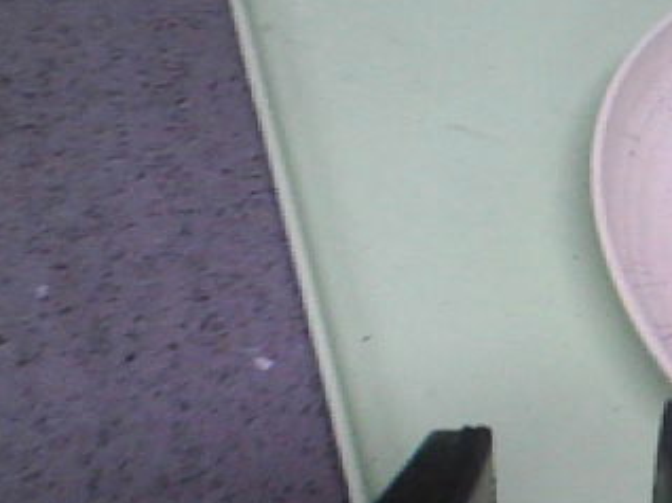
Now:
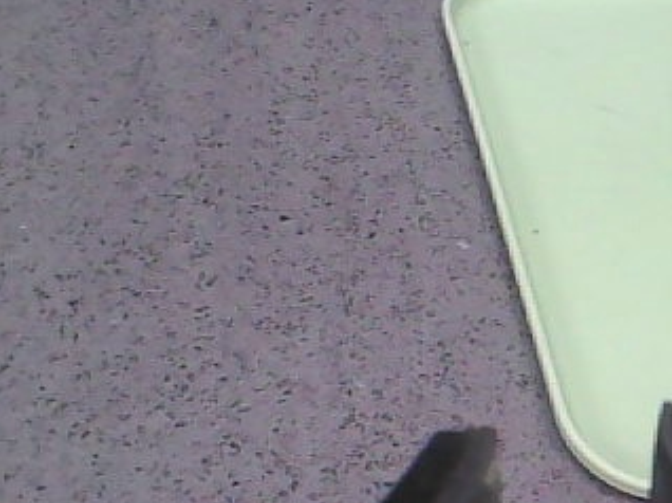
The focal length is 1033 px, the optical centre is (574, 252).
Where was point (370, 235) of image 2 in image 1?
[127, 359]
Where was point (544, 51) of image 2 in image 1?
[379, 36]
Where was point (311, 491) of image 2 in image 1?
out of view
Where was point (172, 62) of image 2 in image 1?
out of view
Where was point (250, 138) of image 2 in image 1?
out of view
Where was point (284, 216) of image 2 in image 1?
out of view
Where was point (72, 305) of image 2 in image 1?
out of view
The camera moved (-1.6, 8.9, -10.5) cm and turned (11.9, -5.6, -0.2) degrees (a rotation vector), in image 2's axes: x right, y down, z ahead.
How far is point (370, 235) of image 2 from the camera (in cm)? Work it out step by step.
Same point in image 1: (127, 359)
Lens distortion: small
Without the rotation = (127, 359) rotated by (-11.9, 5.6, 0.2) degrees = (225, 574)
Parallax in y = 574 - 235 = 339 px
Pixels from centre = 574 - 252 = 322 px
Depth = (focal length · move down - pixels from centre · move ahead) / parallax = (1033 · 8.9 - 322 · (-10.5)) / 339 = (9193.7 - (-3381)) / 339 = 12574.7 / 339 = 37.1 cm
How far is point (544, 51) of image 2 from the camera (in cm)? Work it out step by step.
Same point in image 1: (379, 36)
Lens distortion: small
Without the rotation = (379, 36) rotated by (-11.9, 5.6, 0.2) degrees = (486, 255)
Parallax in y = 255 - 51 = 204 px
Pixels from centre = 255 - 252 = 3 px
Depth = (focal length · move down - pixels from centre · move ahead) / parallax = (1033 · 8.9 - 3 · (-10.5)) / 204 = (9193.7 - (-31.5)) / 204 = 9225.2 / 204 = 45.2 cm
